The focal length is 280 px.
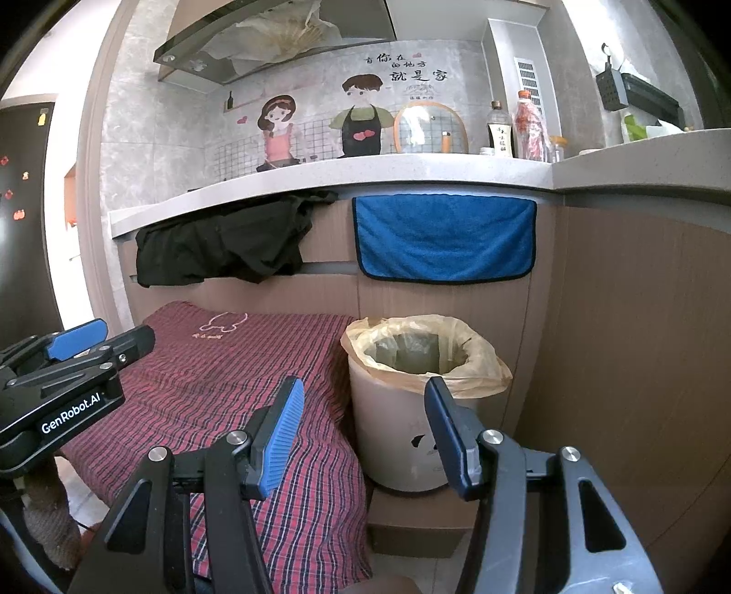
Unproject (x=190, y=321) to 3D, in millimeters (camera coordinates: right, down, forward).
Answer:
(-465, 33, 651)

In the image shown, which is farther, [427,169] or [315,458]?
[427,169]

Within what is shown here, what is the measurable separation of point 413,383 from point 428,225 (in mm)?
301

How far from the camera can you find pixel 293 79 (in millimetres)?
928

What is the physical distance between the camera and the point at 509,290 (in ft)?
1.725

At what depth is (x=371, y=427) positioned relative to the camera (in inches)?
17.01

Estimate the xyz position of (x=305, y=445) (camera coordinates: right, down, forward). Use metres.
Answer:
(-0.074, 0.174, 0.324)

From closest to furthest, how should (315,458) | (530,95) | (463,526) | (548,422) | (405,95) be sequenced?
(315,458) → (463,526) → (548,422) → (530,95) → (405,95)

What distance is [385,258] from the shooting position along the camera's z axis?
1.783 feet

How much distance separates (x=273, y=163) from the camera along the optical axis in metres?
1.096

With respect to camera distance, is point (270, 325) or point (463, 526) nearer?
point (463, 526)

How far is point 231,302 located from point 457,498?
71.1cm

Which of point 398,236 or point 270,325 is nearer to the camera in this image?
point 398,236

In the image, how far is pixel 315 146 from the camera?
103.6 cm

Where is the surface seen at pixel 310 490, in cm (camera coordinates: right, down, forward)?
(-6.2, 21.0, 27.3)

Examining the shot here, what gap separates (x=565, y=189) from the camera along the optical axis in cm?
37.8

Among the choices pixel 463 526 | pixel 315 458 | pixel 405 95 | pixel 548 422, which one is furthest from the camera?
pixel 405 95

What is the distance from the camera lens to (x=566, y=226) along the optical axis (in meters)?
0.409

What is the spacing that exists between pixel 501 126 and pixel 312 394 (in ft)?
2.833

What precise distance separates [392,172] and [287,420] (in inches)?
19.31

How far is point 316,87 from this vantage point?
930 millimetres

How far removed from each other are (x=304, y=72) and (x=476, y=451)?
4.661ft

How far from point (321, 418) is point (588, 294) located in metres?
0.468
